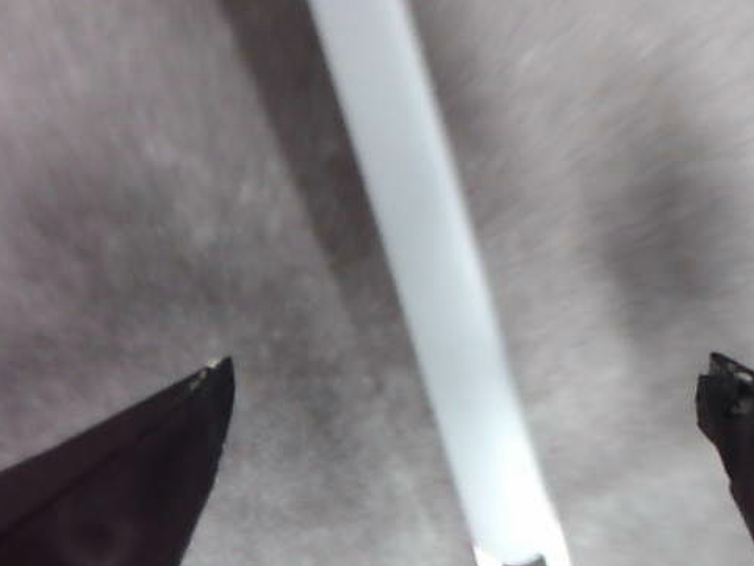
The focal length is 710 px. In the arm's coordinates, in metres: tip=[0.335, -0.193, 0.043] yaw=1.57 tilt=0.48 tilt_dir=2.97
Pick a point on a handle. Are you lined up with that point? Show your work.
Handle: pixel (420, 252)
Where the gripper would land: (458, 368)
Error right in the image: about -0.009 m
Error up in the image: about 0.027 m
Image right, in the arm's axes = (cos(yaw), sin(yaw)) = (cos(1.57), sin(1.57)) = (0.001, 1.000)
Image up, in the arm's axes = (-sin(yaw), cos(yaw)) = (-1.000, 0.001)
Move = error right * image right + error up * image up = -0.009 * (0.001, 1.000) + 0.027 * (-1.000, 0.001) = (-0.027, -0.009) m
New position = tip + move = (0.335, -0.193) + (-0.027, -0.009) = (0.308, -0.202) m
Length of the move = sqrt((-0.027)^2 + (-0.009)^2) = 0.028 m
Lined up (within 0.02 m)? 0.028 >= 0.02, so no
